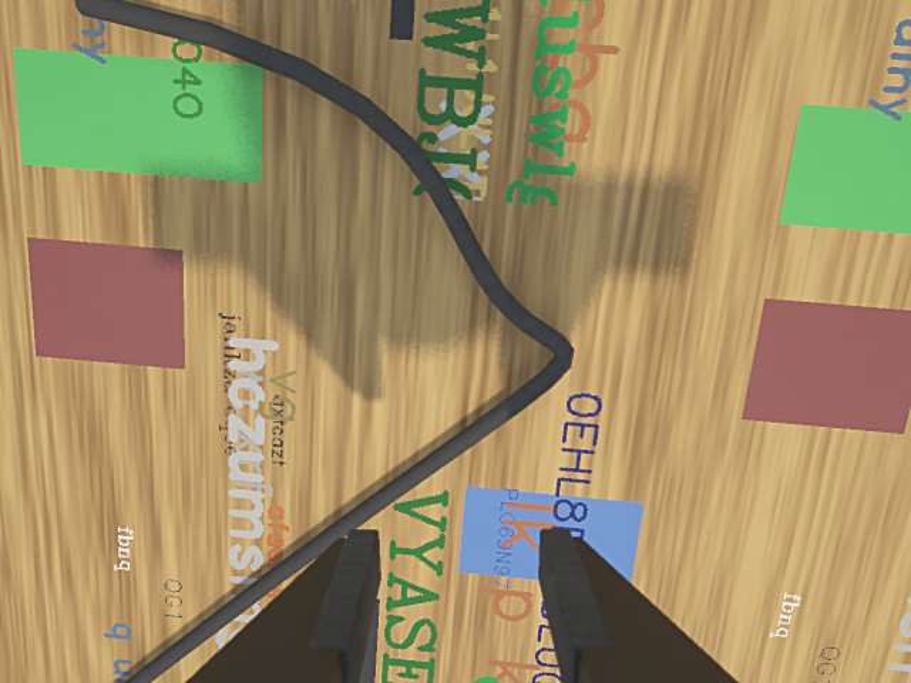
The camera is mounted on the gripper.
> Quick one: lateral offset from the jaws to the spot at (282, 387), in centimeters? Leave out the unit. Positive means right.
-4.7
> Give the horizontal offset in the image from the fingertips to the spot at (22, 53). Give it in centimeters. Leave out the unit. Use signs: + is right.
-10.6
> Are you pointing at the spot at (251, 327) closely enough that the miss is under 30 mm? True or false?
false
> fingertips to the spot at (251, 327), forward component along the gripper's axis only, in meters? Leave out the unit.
0.043
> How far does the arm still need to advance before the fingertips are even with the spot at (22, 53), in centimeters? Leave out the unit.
4.8
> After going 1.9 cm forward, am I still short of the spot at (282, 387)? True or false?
true
